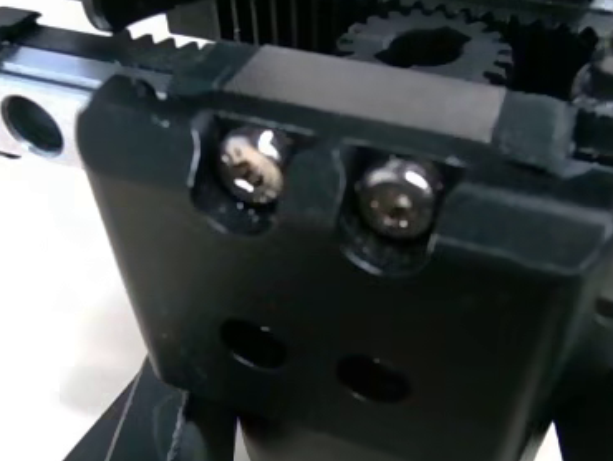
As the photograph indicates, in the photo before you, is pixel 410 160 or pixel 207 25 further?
pixel 207 25

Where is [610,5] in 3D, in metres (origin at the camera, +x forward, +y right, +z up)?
(0.067, 0.031, 0.023)

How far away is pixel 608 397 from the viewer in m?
0.067

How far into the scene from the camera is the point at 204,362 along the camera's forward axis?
0.063m

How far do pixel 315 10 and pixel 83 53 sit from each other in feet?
0.082

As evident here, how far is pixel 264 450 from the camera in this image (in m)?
0.084

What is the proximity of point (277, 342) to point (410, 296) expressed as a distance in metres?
0.014

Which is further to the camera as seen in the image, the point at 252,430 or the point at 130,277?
the point at 252,430

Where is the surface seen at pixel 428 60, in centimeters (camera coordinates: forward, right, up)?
(6.7, 1.2, 1.7)

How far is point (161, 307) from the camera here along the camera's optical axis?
0.061 metres

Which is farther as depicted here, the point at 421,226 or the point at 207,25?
the point at 207,25

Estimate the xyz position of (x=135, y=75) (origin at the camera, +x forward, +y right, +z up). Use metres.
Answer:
(0.058, -0.015, 0.013)

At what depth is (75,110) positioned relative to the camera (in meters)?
0.060

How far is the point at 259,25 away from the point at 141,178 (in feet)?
0.094

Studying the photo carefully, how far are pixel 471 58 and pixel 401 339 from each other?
0.028m

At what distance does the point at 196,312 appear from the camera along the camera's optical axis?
59mm

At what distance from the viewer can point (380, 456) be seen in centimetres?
7.0

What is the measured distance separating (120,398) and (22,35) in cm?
3.8

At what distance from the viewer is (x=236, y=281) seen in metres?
0.056

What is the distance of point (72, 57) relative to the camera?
0.205ft

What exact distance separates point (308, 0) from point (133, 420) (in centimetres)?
4.8
